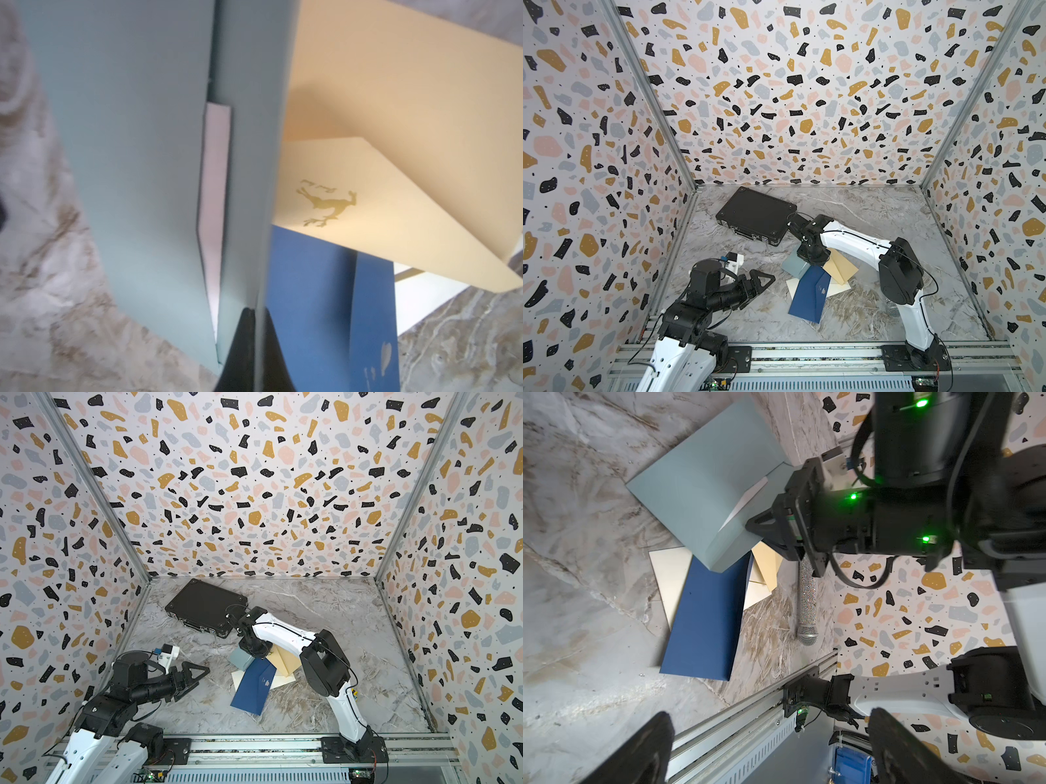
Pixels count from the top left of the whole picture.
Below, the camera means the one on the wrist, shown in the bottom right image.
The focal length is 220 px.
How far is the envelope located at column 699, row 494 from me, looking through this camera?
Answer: around 0.252 m
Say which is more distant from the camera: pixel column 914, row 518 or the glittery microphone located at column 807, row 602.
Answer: the glittery microphone located at column 807, row 602
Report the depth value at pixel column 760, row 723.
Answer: around 0.411 m
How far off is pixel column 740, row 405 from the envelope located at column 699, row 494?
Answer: around 0.159 m
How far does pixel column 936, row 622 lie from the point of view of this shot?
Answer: around 0.715 m
